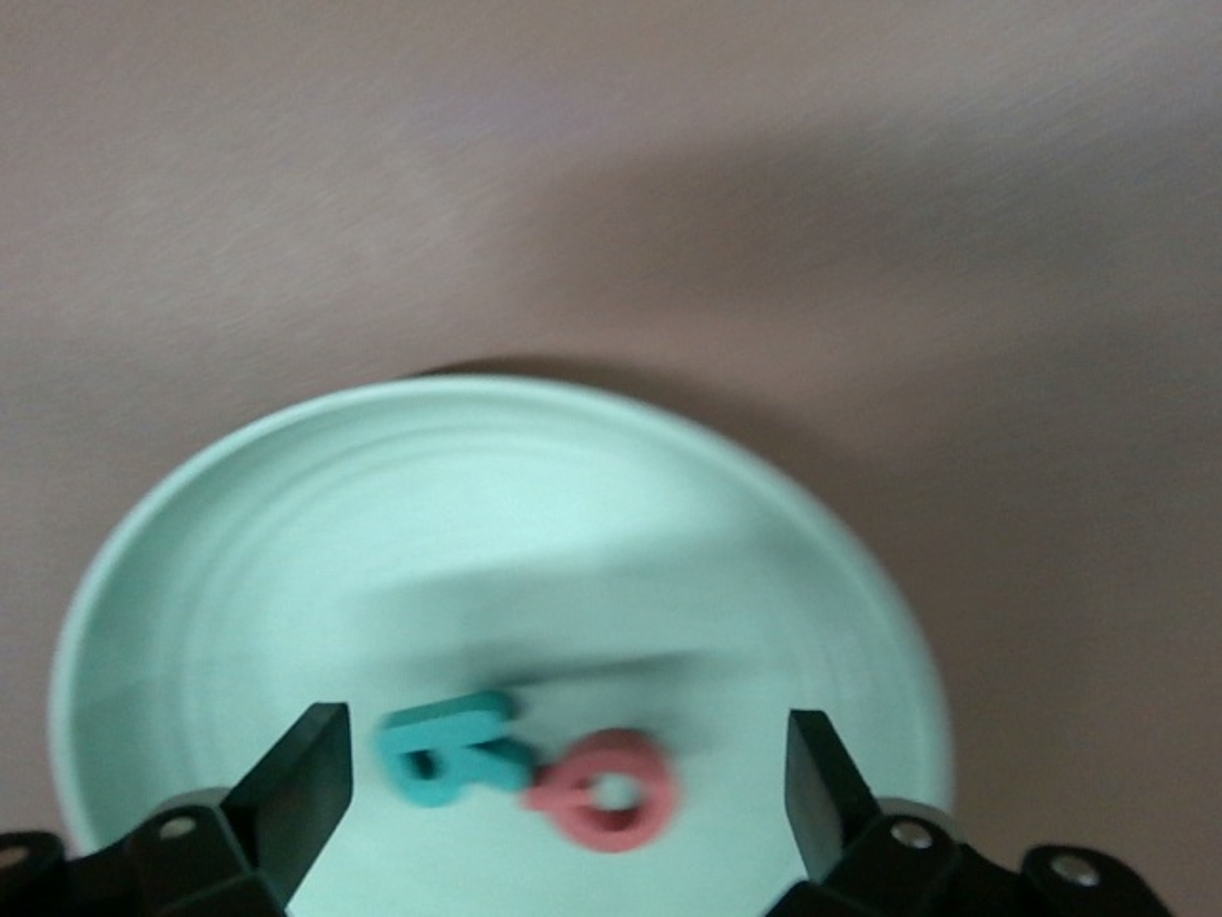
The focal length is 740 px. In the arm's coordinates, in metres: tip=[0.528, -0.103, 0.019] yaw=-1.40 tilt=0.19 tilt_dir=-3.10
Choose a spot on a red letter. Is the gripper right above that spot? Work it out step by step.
Red letter: at (608, 784)
Spot straight below the gripper: (578, 690)
Offset right in the image ~ 0.008 m
Offset up in the image ~ -0.027 m
Image right, in the arm's axes = (cos(yaw), sin(yaw)) = (cos(-1.40), sin(-1.40)) = (0.170, -0.985)
Image up, in the arm's axes = (-sin(yaw), cos(yaw)) = (0.985, 0.170)
Move = offset right * image right + offset up * image up = 0.008 * (0.170, -0.985) + (-0.027) * (0.985, 0.170) = (-0.025, -0.012) m
New position = tip + move = (0.528, -0.103) + (-0.025, -0.012) = (0.503, -0.115) m
Length of the move = sqrt((-0.025)**2 + (-0.012)**2) = 0.028 m
Lined up (within 0.02 m)? 0.028 >= 0.02, so no
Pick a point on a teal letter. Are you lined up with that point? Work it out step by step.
Teal letter: at (453, 751)
Spot straight below the gripper: (578, 690)
Offset right in the image ~ -0.030 m
Offset up in the image ~ -0.012 m
Image right, in the arm's axes = (cos(yaw), sin(yaw)) = (cos(-1.40), sin(-1.40)) = (0.170, -0.985)
Image up, in the arm's axes = (-sin(yaw), cos(yaw)) = (0.985, 0.170)
Move = offset right * image right + offset up * image up = -0.030 * (0.170, -0.985) + (-0.012) * (0.985, 0.170) = (-0.017, 0.028) m
New position = tip + move = (0.528, -0.103) + (-0.017, 0.028) = (0.511, -0.075) m
Length of the move = sqrt((-0.017)**2 + 0.028**2) = 0.033 m
Lined up (within 0.02 m)? 0.033 >= 0.02, so no
